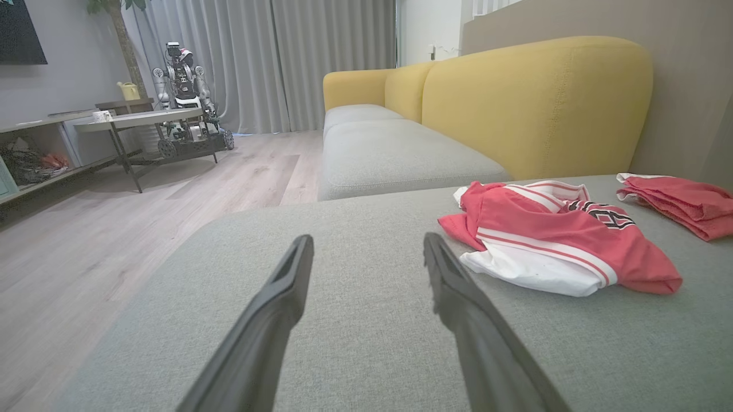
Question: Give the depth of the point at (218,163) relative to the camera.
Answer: About 241.9cm.

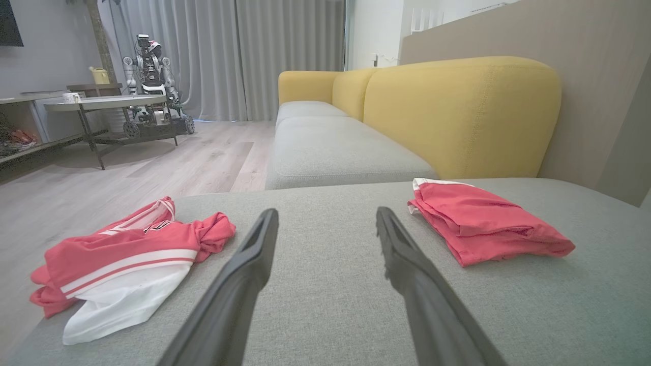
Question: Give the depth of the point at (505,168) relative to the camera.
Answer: About 78.8cm.

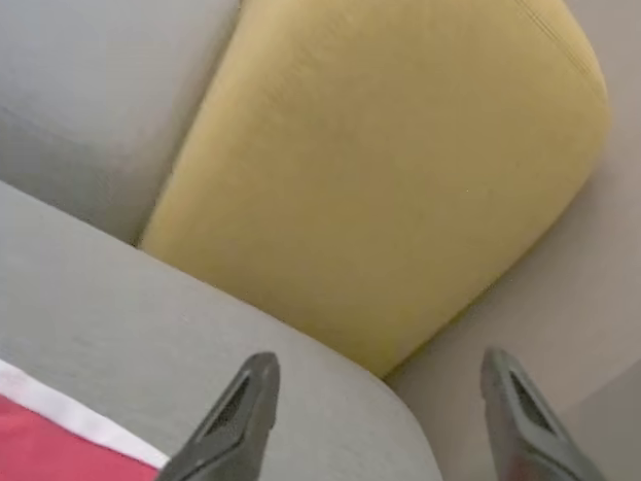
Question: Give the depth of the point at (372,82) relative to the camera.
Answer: About 40.9cm.

